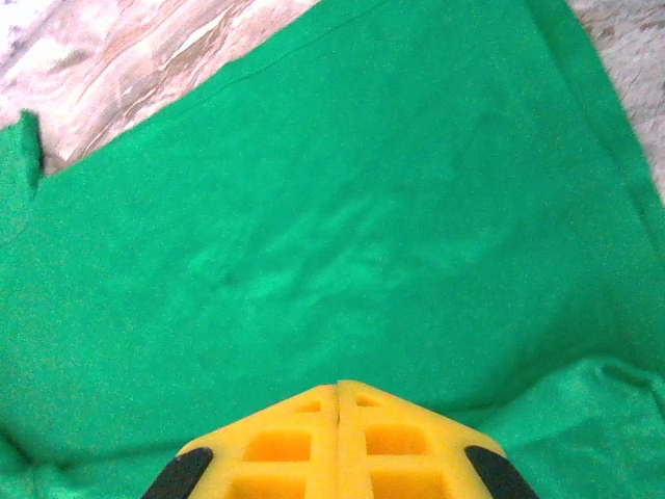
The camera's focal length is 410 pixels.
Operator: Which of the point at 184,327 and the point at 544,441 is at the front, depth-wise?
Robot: The point at 544,441.
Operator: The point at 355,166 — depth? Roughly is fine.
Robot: 21 cm.
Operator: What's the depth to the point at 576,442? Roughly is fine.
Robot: 16 cm.
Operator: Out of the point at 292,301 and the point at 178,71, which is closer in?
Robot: The point at 292,301.
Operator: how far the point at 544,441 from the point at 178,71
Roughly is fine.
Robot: 30 cm.
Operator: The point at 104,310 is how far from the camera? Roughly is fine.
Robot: 30 cm.
